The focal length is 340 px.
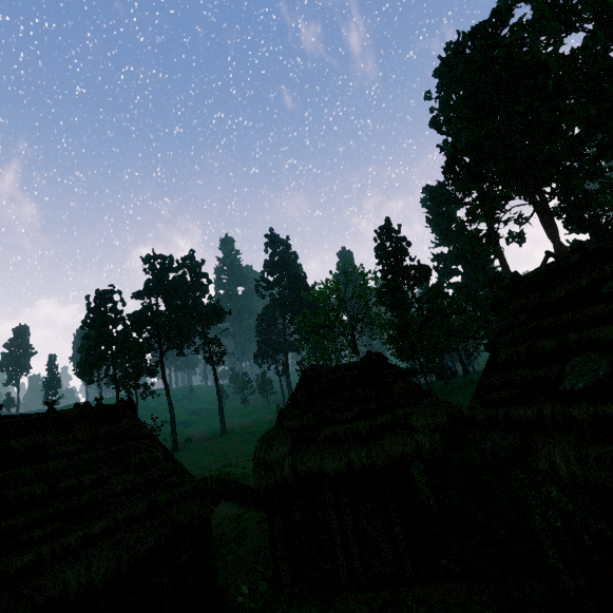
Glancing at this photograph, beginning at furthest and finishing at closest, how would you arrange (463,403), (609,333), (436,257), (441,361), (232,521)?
(436,257) > (441,361) > (463,403) > (232,521) > (609,333)

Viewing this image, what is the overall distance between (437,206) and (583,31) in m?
31.2

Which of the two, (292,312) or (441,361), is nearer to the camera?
(441,361)

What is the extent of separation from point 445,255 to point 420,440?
226 ft

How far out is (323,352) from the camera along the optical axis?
65285mm

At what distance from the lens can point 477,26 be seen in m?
34.6

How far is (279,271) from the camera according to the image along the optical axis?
251 ft

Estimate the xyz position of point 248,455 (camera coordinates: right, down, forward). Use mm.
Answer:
(-6650, 16966, 38484)

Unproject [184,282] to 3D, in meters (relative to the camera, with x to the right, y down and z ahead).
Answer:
(-24.55, -4.85, 67.18)

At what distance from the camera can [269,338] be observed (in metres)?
78.9

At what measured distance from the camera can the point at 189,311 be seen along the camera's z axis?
2512 inches

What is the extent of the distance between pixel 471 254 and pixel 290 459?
2929 cm

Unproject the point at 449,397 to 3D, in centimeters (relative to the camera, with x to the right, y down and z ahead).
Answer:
(1706, 1081, 4053)

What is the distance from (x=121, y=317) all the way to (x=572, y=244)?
6516 cm

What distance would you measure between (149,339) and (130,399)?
51.3 metres

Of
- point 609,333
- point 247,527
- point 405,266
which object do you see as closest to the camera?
point 609,333

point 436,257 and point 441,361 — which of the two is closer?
point 441,361

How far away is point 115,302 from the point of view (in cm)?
5965

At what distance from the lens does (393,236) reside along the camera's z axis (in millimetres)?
47829

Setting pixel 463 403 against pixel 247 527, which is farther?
pixel 463 403

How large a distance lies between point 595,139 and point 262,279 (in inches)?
2426

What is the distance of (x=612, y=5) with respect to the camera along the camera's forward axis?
118 feet

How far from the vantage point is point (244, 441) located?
49898 mm
